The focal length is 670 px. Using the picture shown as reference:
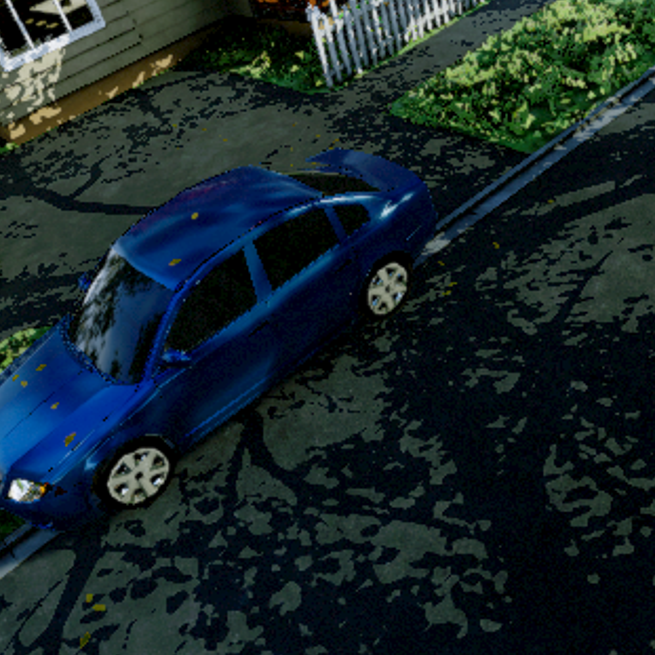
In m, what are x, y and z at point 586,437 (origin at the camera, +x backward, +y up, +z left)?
(-4.77, -0.81, -1.90)

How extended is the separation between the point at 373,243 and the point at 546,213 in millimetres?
2268

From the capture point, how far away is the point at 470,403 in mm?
5343

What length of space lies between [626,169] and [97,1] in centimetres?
999

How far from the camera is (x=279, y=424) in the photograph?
5764 mm

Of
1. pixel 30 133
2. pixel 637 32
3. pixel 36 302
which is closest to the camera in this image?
pixel 36 302

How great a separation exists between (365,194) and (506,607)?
359cm

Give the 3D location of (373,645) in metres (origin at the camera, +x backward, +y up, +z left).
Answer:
(-3.99, -1.98, -0.29)

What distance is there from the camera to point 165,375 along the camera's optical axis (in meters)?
5.18

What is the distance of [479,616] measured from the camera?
395 cm

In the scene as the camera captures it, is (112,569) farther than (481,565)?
Yes

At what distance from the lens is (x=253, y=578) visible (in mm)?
4619

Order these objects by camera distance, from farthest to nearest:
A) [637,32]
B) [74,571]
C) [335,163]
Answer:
1. [637,32]
2. [335,163]
3. [74,571]

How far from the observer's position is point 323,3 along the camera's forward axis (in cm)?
1257

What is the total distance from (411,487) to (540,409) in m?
1.18

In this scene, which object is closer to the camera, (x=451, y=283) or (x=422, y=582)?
(x=422, y=582)

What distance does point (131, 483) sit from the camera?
5.26 meters

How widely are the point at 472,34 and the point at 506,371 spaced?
780cm

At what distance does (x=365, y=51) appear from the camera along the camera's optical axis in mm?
11300

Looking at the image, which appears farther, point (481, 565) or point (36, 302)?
point (36, 302)

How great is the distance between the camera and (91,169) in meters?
11.0

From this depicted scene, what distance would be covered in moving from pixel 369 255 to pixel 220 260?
4.47ft

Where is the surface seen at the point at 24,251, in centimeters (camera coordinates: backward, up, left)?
(-945, 96, 405)
